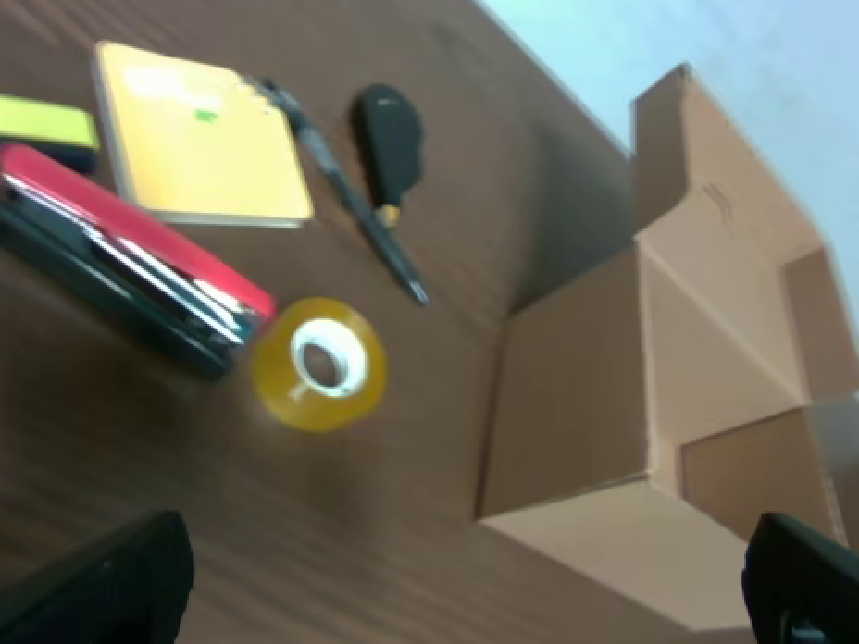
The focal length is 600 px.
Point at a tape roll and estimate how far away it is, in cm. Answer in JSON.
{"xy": [317, 404], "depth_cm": 24.6}
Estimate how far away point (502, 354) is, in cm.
36.4
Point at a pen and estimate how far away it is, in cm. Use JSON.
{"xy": [276, 95], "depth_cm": 30.7}
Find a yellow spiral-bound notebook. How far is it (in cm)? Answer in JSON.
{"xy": [197, 136], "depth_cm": 26.2}
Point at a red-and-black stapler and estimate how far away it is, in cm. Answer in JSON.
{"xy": [156, 284], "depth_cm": 21.9}
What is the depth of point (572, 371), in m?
0.300
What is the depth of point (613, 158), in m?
0.604
